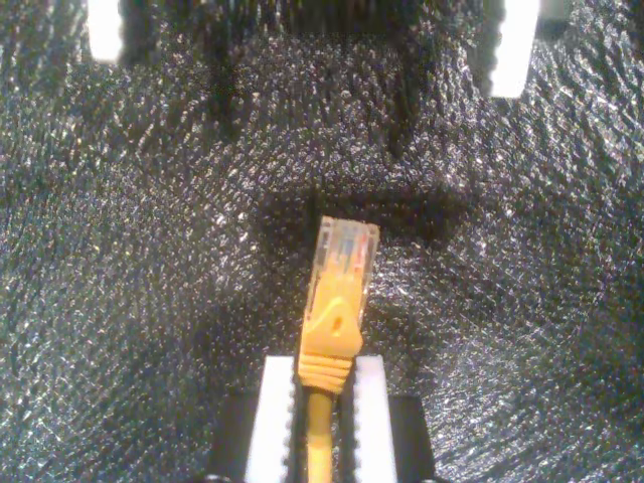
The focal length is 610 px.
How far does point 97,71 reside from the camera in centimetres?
37.6

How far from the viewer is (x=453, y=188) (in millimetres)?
363

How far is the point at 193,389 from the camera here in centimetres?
35.6

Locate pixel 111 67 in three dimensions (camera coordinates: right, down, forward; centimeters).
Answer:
(-13.3, -10.4, 37.6)

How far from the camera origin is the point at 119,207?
1.213ft

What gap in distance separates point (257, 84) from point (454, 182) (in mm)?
133

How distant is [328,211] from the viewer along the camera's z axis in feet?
1.194

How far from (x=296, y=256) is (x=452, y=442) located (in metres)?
0.137

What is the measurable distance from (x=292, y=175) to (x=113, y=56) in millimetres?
132

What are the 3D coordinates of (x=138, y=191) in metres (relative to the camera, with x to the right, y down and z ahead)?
(-0.115, -0.029, 0.370)

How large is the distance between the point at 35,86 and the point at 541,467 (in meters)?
0.371

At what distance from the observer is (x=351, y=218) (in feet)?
1.194

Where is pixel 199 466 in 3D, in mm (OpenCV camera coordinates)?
(-74, 129, 351)

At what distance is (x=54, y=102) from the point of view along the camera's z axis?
0.376 metres

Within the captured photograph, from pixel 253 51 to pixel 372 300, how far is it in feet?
0.548

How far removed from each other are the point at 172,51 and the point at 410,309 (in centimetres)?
21.1

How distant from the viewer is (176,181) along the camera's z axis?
14.53 inches

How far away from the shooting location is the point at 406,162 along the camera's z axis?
14.41 inches
